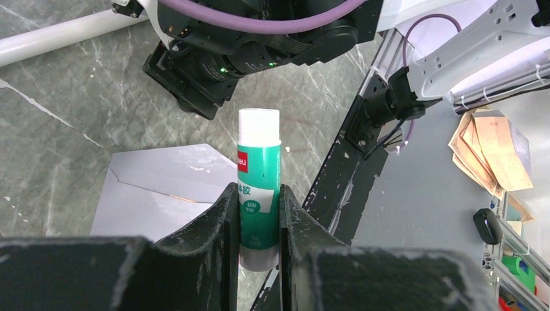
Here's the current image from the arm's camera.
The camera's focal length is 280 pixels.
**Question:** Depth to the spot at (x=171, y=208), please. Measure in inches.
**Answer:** 14.8 inches.

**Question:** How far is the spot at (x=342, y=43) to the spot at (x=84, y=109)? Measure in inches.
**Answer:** 12.9 inches.

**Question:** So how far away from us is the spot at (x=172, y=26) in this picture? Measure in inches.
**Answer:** 7.9 inches.

